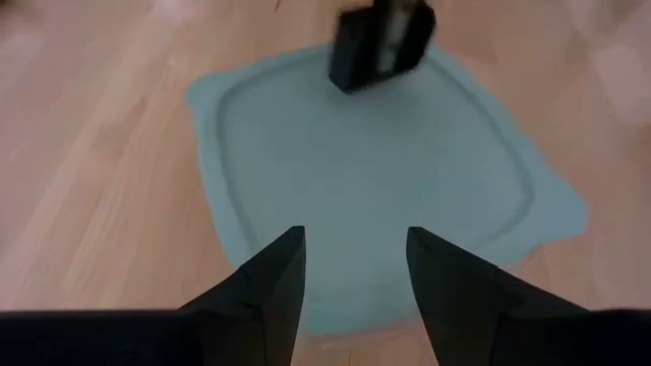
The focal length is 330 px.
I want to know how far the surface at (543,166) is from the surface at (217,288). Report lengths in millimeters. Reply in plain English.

The segment joining the surface at (543,166) and the surface at (217,288) has a length of 251 mm.

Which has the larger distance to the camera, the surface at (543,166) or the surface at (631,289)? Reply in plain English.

Comparing the surface at (543,166) with the surface at (631,289), the object at greater depth is the surface at (543,166).

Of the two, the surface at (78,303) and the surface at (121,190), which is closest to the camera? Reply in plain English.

Depth-wise, of the surface at (78,303) and the surface at (121,190), the nearer is the surface at (78,303).

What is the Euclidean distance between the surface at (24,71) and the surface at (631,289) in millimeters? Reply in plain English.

The straight-line distance between the surface at (24,71) and the surface at (631,289) is 494 mm.

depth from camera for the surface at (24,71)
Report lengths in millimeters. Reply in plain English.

The range from the camera to the surface at (24,71) is 294 mm.

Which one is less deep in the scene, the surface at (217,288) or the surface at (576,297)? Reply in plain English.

Comparing how far the surface at (217,288) and the surface at (576,297) are from the camera, the nearer is the surface at (217,288).

